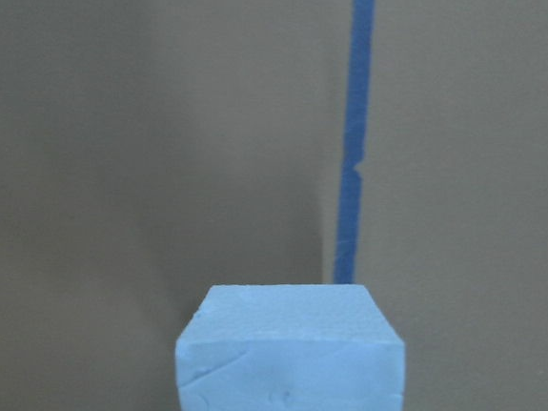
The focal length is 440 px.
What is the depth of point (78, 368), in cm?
20.8
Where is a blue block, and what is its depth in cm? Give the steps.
Position in the image: (262, 348)
Edges: (176, 348), (403, 348)
Apparent size = 403 - 176 = 227 px
Real size: about 5.8 cm
Distance = focal length * real size / apparent size = 440 * 5.8 / 227 = 11.2 cm
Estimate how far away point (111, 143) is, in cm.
20.0
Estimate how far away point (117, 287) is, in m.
0.20
